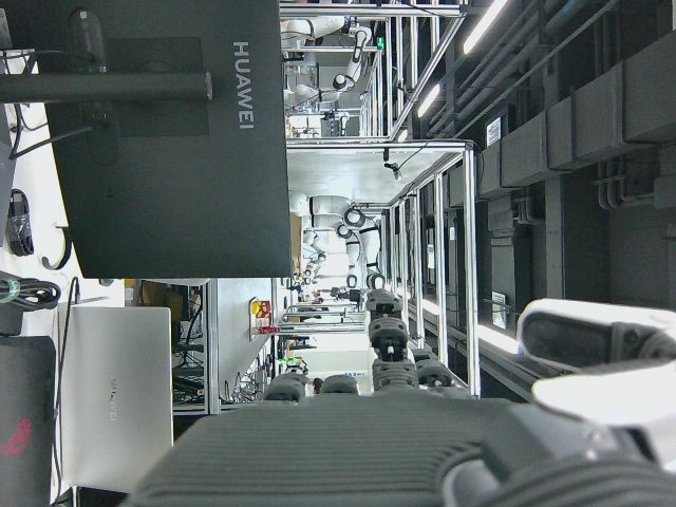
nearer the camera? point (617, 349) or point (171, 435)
It's point (617, 349).
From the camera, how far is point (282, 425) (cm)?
Maybe 9.1 centimetres.
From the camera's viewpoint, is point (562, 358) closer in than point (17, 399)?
Yes
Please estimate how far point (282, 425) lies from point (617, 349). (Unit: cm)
Straight line: 9.8 centimetres.
